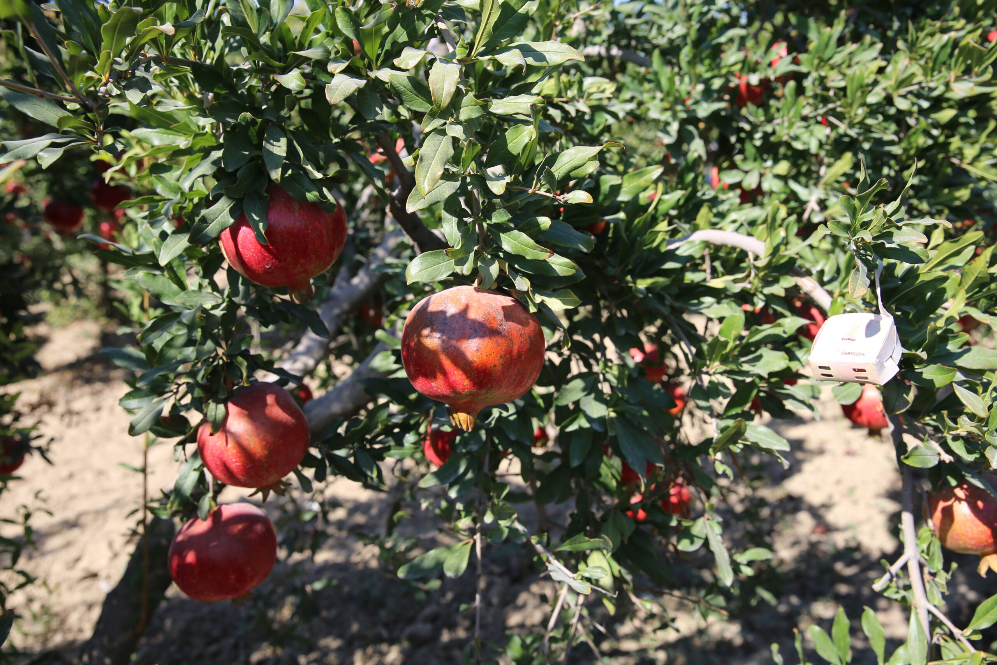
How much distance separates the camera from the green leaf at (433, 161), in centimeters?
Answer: Close to 44.9 centimeters.
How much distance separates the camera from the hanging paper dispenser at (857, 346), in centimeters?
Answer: Close to 48.7 centimeters.
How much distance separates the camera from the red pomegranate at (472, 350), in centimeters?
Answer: Close to 46.7 centimeters.
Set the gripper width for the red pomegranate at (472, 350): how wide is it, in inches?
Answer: roughly 3.6 inches
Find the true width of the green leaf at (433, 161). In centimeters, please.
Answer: Maybe 1.7 centimeters.
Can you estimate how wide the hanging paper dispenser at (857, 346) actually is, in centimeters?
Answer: That'd be about 6.4 centimeters.
